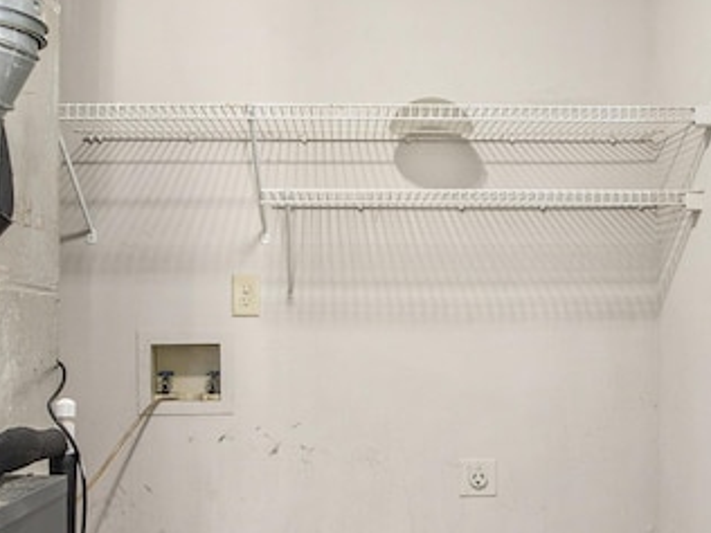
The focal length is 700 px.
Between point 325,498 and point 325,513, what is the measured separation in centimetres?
5

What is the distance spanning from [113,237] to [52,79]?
52cm

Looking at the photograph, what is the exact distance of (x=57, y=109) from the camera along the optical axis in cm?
193

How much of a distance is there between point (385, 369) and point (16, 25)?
1.46 metres

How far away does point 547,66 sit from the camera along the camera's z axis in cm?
222

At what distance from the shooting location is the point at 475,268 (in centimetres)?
217

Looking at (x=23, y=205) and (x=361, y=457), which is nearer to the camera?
(x=23, y=205)

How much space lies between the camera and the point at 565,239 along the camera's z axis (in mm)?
2178

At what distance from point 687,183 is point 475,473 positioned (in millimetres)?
1051

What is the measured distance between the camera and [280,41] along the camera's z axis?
223 centimetres

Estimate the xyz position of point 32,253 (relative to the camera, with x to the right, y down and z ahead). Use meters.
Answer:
(-0.79, -0.03, 1.72)

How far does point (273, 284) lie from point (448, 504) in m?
0.88

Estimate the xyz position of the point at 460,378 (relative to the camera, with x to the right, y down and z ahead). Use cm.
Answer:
(33, 36, 215)

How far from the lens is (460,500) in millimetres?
2108

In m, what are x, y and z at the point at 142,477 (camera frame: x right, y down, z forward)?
(-0.66, 0.66, 2.12)

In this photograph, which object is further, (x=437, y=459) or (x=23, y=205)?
(x=437, y=459)

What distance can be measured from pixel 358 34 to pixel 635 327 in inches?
49.4

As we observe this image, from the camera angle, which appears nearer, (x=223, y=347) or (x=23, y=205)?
(x=23, y=205)

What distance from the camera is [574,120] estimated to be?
2050 millimetres

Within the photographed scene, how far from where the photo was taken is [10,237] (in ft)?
5.22

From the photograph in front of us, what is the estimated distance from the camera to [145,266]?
2.19 metres
